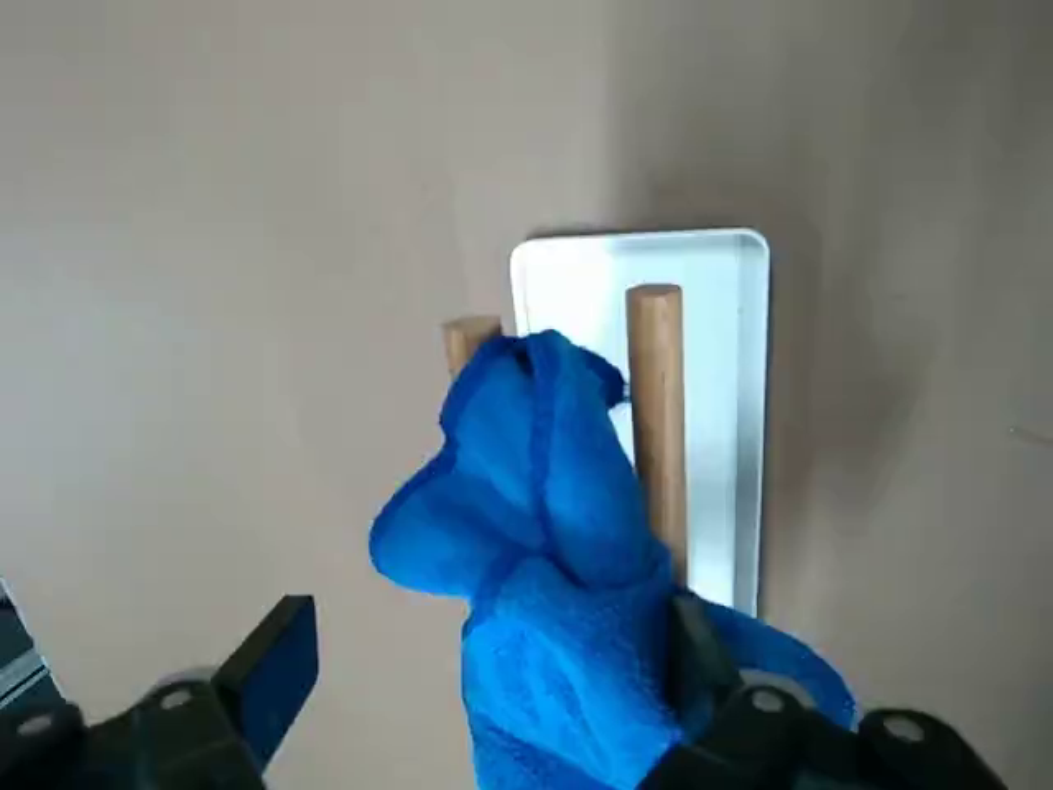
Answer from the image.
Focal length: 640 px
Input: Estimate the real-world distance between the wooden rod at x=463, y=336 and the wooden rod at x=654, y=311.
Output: 2.0 in
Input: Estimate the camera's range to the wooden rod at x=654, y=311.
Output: 6.5 in
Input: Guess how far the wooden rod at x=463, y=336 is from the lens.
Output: 6.2 in
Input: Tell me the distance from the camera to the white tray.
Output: 11.0 in
